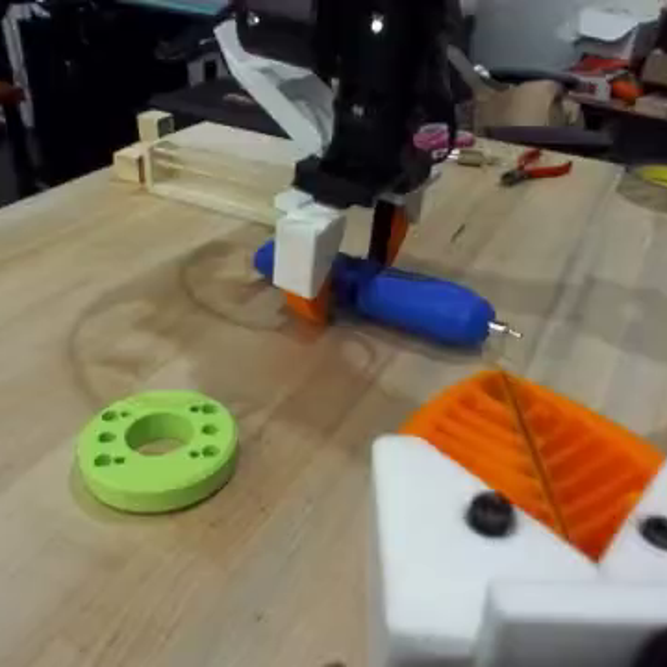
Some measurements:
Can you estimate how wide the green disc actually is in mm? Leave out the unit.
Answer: 87
